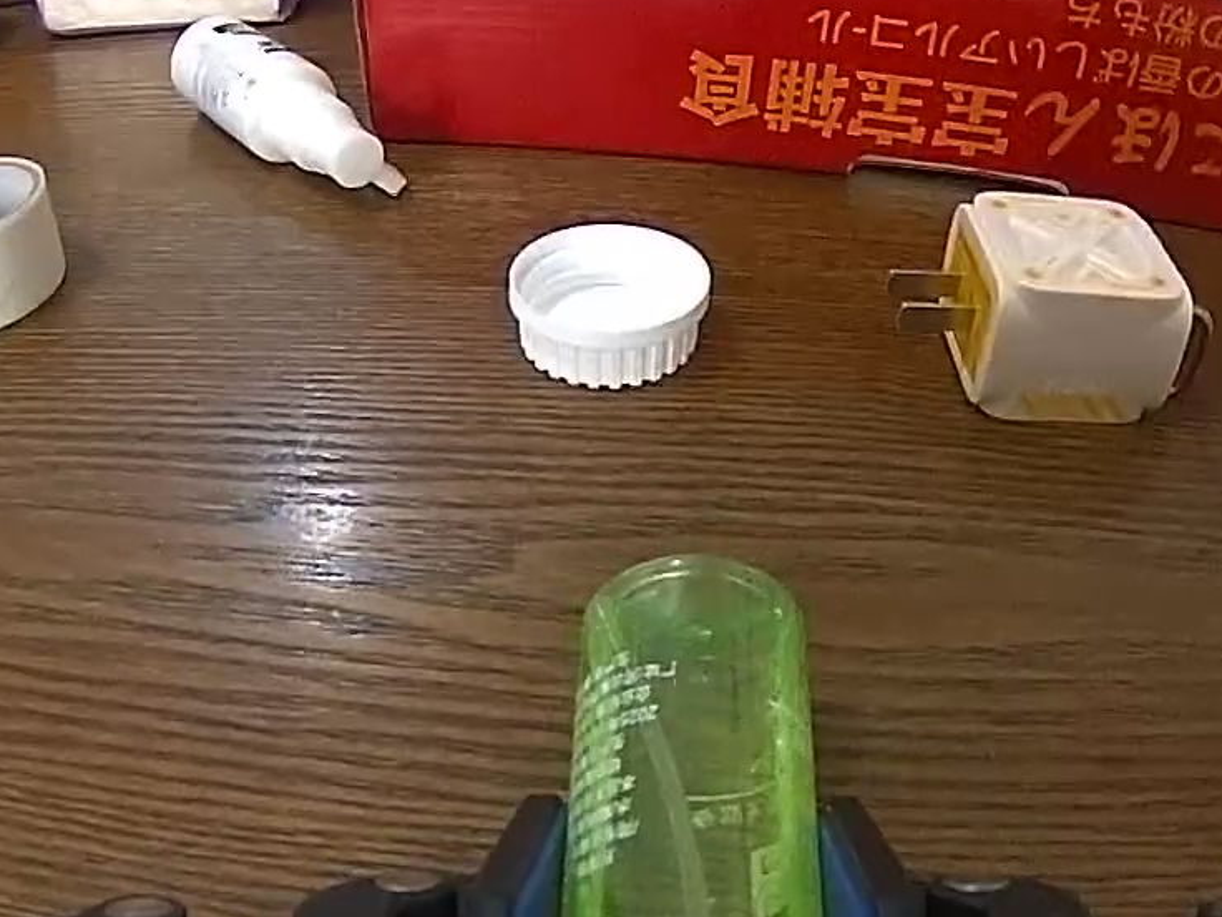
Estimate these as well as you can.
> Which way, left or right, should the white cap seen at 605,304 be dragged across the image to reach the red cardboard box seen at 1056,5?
right
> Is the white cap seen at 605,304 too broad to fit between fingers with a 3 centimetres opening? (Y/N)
Y
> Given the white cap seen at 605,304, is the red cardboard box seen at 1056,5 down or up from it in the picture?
up
